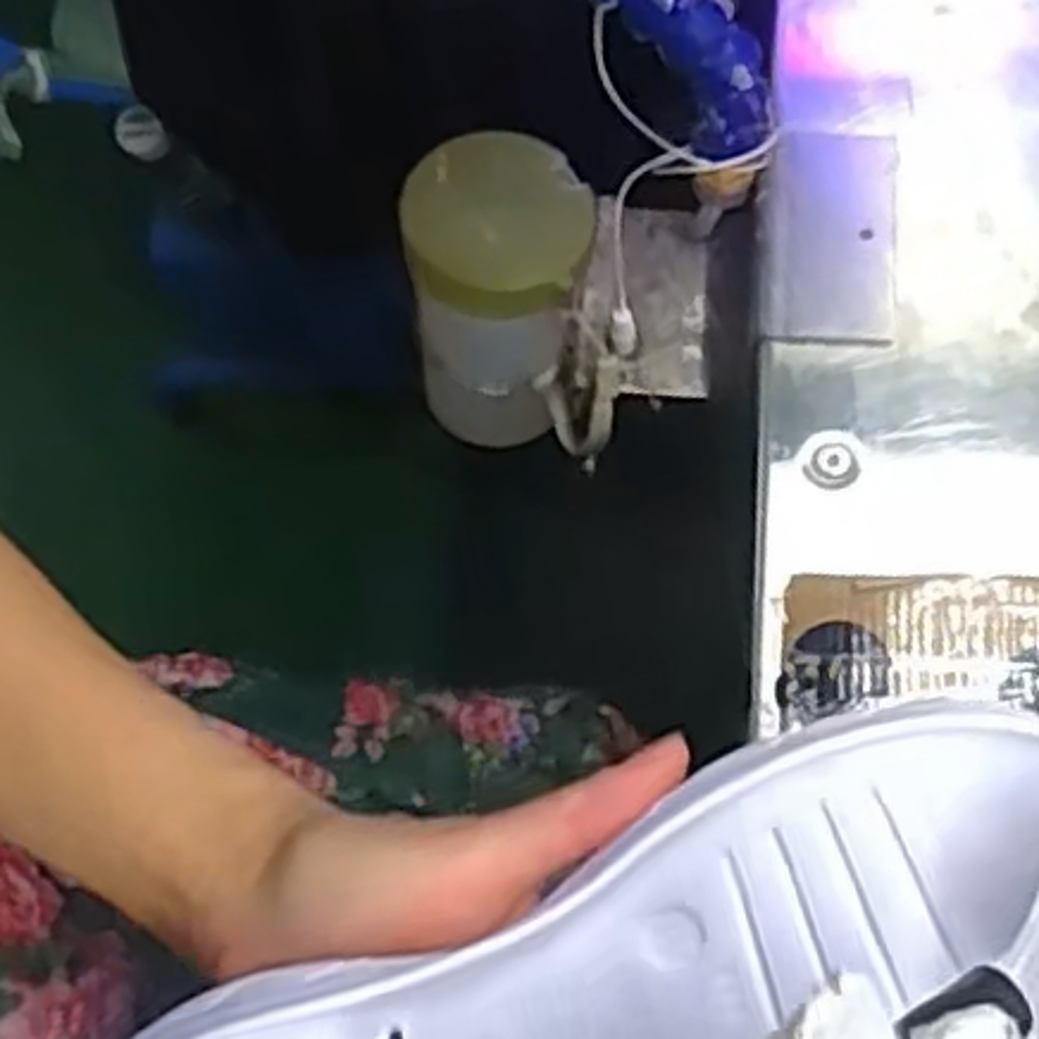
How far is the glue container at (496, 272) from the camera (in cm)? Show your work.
Edge pixels: (496, 132), (496, 449)
Actual span ~ 13.1 cm
Apparent span = 449 - 132 = 317 px
Focal length ~ 1390 px
Distance from the camera = focal length * actual span / apparent span = 1390 * 13.1 / 317 = 57.4 cm
